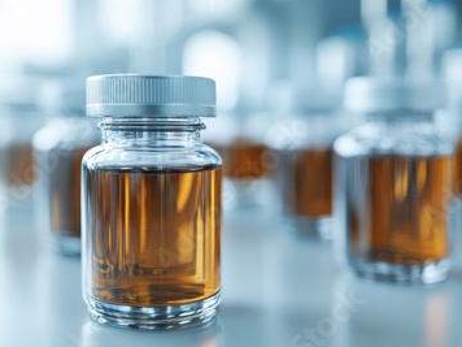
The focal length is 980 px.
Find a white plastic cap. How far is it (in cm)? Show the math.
Pixel: (393, 95)
Edges: (344, 94), (447, 95)
Size in pixels = √((447 - 344)² + (95 - 94)²) = 103 px
Real size ≈ 3.2 cm
Distance from the camera = focal length × real size / size in pixels = 980 × 3.2 / 103 = 30.4 cm
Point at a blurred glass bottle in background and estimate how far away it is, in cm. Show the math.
Pixel: (393, 182)
Edges: (391, 81), (399, 281)
Size in pixels = √((399 - 391)² + (281 - 81)²) = 200 px
Real size ≈ 6.3 cm
Distance from the camera = focal length × real size / size in pixels = 980 × 6.3 / 200 = 30.9 cm
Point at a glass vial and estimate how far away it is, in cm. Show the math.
Pixel: (152, 202)
Edges: (149, 77), (152, 326)
Size in pixels = √((152 - 149)² + (326 - 77)²) = 249 px
Real size ≈ 6.6 cm
Distance from the camera = focal length × real size / size in pixels = 980 × 6.6 / 249 = 26.0 cm
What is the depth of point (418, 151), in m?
0.310
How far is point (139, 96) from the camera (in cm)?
24.5
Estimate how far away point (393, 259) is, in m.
0.305
